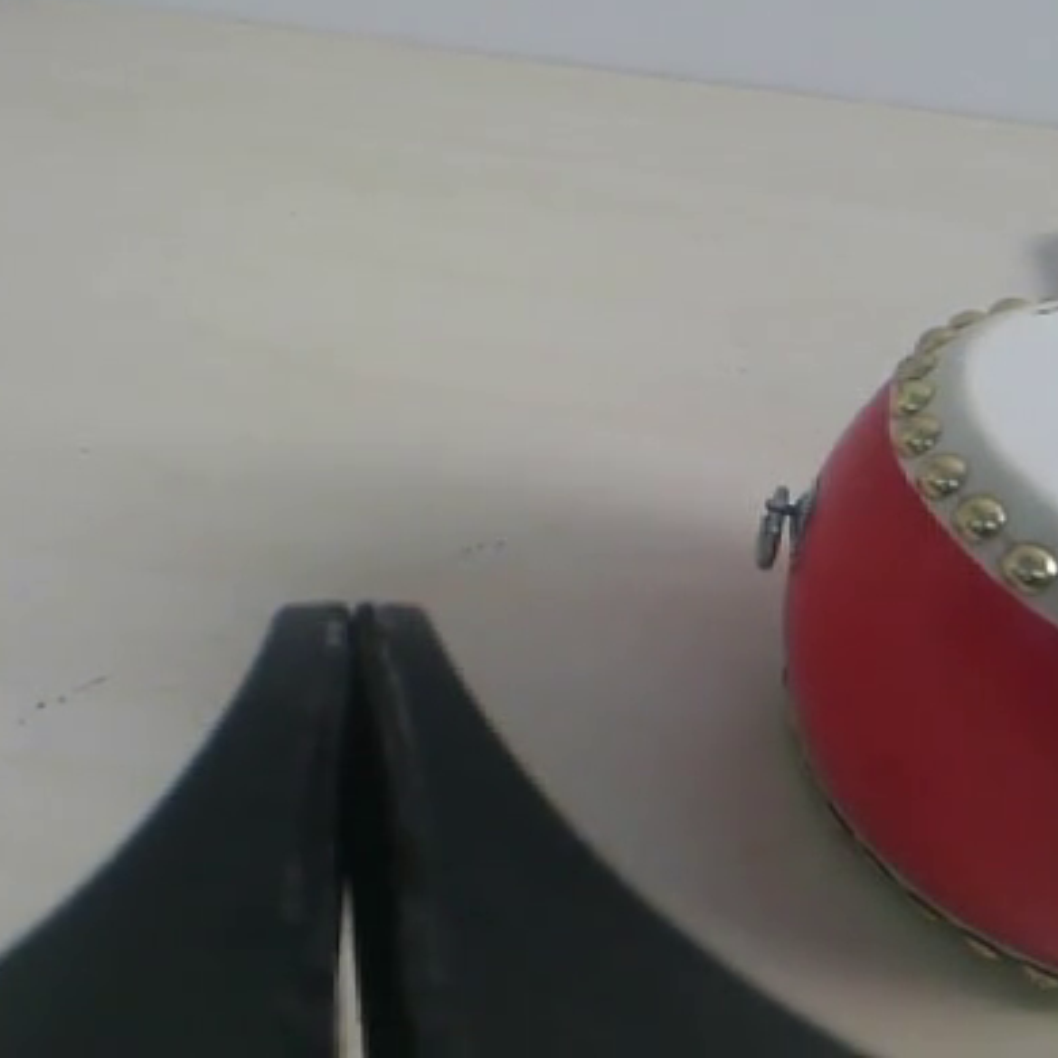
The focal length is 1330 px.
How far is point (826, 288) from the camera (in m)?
0.502
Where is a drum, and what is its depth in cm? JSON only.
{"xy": [1021, 690], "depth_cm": 24.7}
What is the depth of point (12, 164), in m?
0.546
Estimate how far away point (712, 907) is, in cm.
28.9
